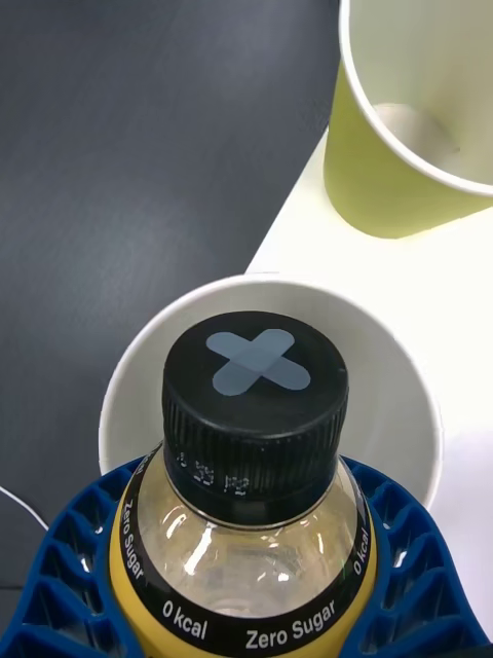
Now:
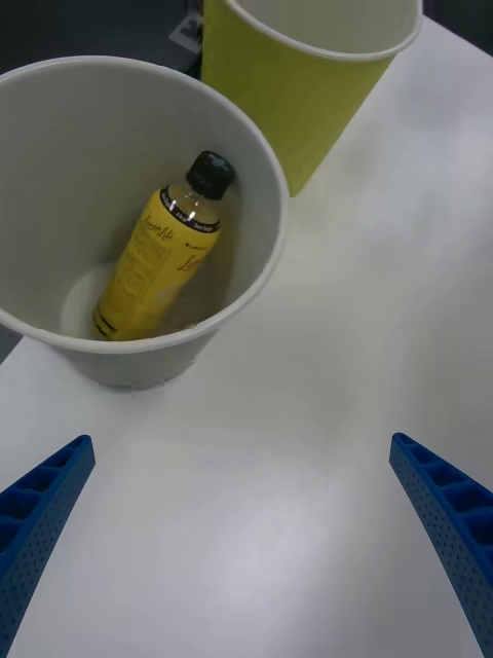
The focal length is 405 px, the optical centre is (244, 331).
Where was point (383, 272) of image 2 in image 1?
out of view
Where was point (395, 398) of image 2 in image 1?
out of view
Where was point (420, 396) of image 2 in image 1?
out of view
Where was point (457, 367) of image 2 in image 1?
out of view
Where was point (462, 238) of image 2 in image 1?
out of view
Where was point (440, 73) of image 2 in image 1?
out of view
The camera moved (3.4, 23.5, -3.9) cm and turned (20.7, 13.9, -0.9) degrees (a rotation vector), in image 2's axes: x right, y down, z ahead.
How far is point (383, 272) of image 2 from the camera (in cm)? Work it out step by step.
In image 1: out of view, so can't triangulate
Estimated depth ≈ 54.4 cm
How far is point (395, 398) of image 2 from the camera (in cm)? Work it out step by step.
In image 1: out of view, so can't triangulate
Estimated depth ≈ 47.9 cm
